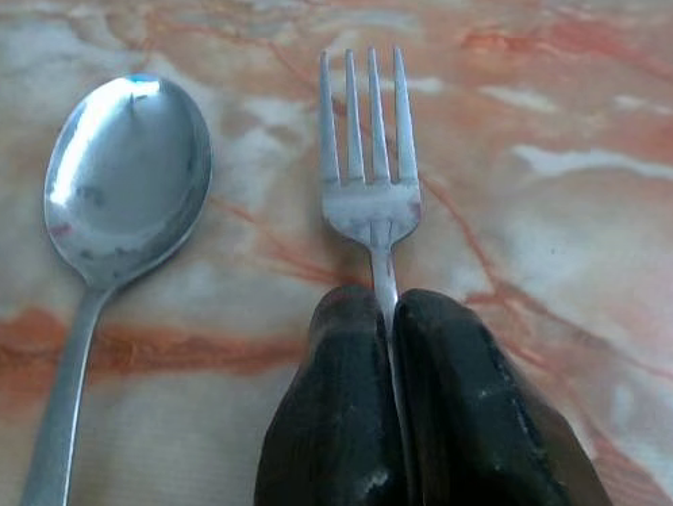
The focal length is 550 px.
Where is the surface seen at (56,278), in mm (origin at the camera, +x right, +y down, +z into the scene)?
(-62, 6, 120)

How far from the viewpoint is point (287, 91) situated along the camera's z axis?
16.1cm

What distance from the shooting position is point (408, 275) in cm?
11.9

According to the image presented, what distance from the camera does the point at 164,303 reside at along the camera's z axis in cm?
11.5

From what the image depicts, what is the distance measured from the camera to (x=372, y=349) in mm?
78

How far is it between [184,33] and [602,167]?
5.45 inches

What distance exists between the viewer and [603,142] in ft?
0.483

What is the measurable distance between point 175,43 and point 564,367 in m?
0.154

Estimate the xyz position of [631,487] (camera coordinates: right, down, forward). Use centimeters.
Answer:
(5.0, 4.0, 9.2)

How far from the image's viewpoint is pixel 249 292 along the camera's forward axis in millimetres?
116

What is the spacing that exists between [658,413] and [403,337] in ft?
0.164

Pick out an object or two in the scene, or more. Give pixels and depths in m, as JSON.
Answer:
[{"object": "spoon", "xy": [122, 180], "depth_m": 0.126}]

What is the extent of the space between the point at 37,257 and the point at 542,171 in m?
0.123

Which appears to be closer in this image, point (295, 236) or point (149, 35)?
point (295, 236)

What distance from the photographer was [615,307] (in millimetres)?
115

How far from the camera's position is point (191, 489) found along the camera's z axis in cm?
9.1

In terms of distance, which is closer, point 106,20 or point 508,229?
point 508,229

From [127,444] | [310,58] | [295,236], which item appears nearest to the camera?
[127,444]
